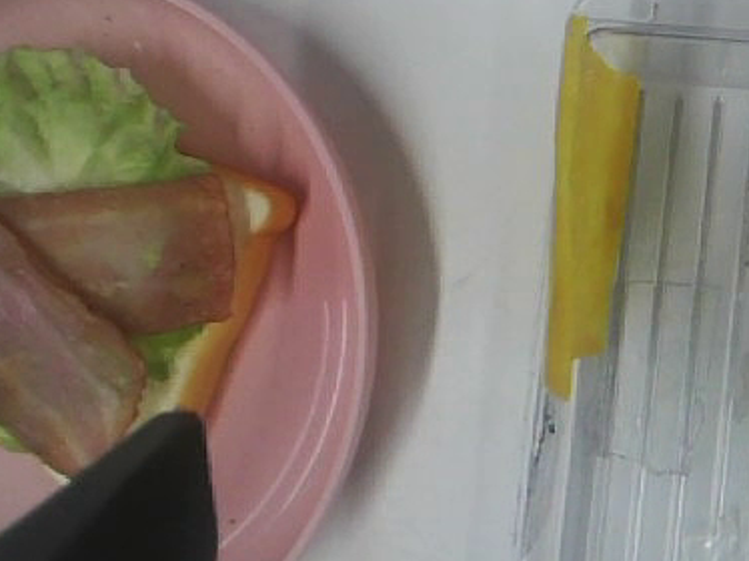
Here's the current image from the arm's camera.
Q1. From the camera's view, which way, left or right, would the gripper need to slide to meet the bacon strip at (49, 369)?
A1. left

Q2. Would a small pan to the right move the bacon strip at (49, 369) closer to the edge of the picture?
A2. yes

